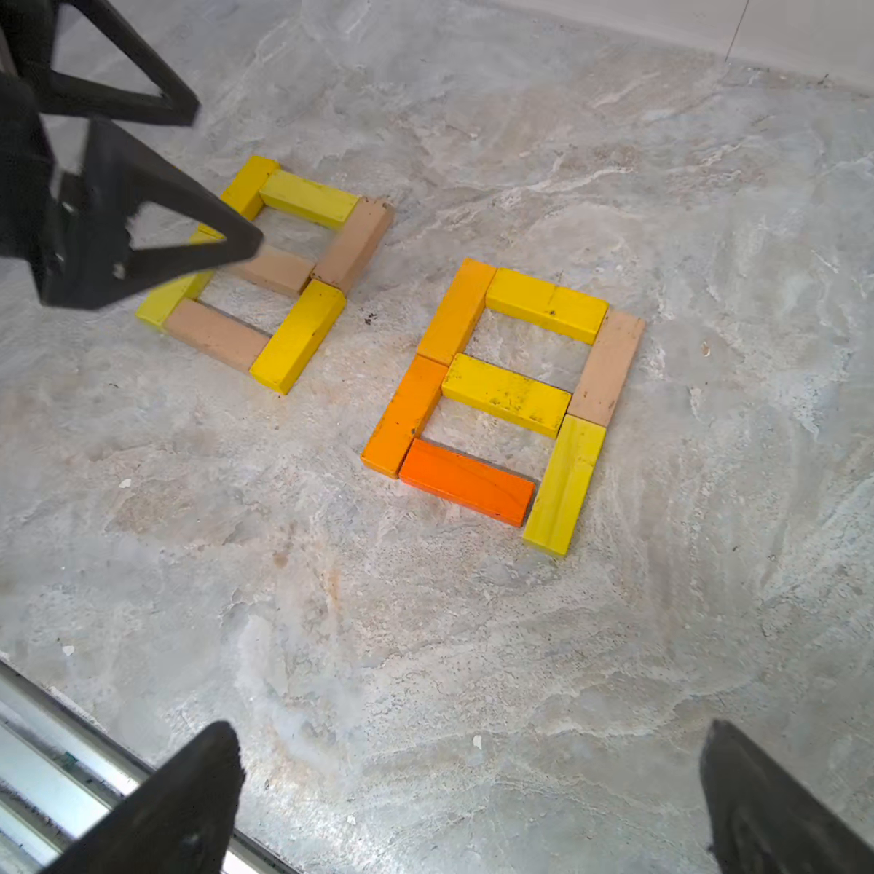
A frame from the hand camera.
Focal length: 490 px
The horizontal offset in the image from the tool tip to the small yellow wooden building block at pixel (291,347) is 134 mm to the left.
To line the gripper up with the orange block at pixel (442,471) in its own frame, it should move 17 mm to the left and 67 mm down.
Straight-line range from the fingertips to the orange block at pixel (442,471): 245 mm.
